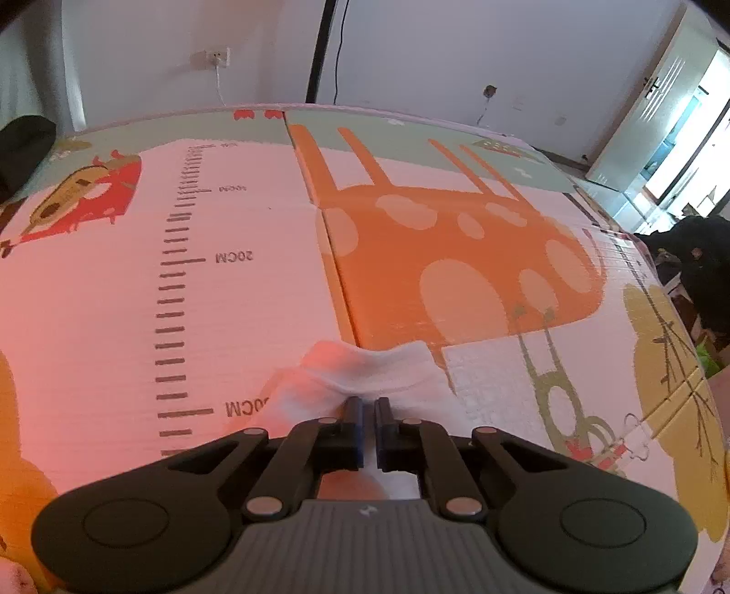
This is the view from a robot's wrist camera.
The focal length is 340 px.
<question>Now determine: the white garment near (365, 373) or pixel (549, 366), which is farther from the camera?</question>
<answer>Pixel (549, 366)</answer>
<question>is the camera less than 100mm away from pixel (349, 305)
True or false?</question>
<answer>False</answer>
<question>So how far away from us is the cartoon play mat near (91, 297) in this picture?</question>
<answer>About 183mm</answer>
